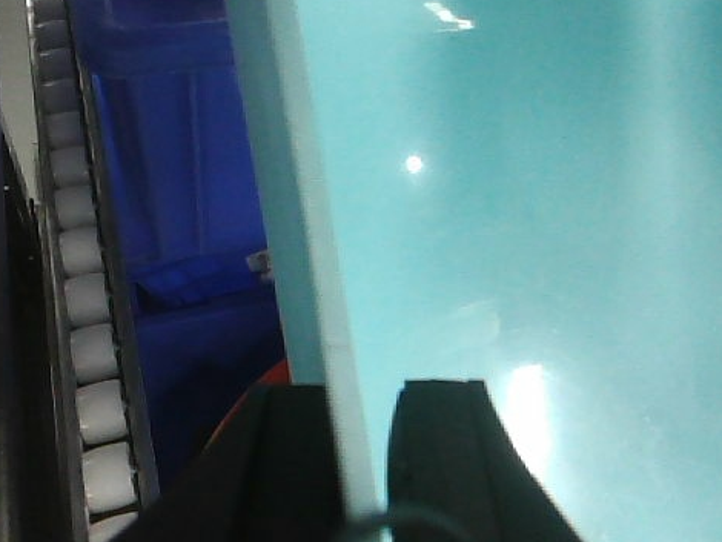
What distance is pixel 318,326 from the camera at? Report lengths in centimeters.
11.7 cm
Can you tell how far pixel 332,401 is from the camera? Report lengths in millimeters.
104 mm
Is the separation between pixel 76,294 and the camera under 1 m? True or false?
True
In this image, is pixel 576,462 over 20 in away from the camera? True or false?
False
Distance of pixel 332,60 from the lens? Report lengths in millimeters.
214 mm
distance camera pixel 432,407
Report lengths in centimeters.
10.0 cm
